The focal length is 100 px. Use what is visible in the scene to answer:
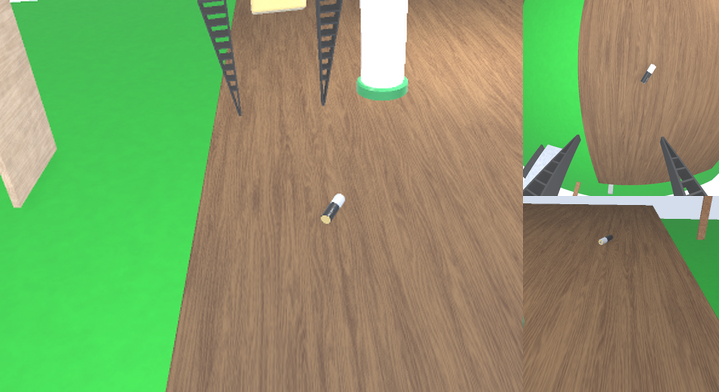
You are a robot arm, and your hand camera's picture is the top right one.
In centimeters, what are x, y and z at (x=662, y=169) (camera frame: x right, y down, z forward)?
(19.4, 34.7, 39.1)

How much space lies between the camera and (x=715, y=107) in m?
0.268

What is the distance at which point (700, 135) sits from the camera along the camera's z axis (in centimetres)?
31.4

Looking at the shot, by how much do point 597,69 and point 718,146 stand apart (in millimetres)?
694

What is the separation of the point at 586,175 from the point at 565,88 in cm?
204.6

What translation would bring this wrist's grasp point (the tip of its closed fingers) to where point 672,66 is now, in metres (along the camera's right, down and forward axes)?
(0.132, -0.123, 0.136)

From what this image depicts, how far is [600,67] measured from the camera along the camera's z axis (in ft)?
0.804

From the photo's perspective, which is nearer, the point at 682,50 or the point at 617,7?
the point at 617,7

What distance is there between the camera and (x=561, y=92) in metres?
1.193

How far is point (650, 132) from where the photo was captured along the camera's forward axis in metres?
0.307

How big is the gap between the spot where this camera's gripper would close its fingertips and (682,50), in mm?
261

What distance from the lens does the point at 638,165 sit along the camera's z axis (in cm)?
37.5

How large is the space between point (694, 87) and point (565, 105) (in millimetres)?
1385

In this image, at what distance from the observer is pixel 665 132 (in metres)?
0.306

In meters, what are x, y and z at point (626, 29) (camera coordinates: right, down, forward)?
(0.010, -0.163, 0.210)

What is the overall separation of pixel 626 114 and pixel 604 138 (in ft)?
0.393

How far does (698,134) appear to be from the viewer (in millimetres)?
310

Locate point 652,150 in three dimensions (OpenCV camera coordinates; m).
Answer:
(0.113, 0.196, 0.339)

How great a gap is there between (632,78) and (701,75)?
0.676 feet

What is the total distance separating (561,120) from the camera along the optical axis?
1347mm

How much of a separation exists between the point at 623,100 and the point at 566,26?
1.231 metres
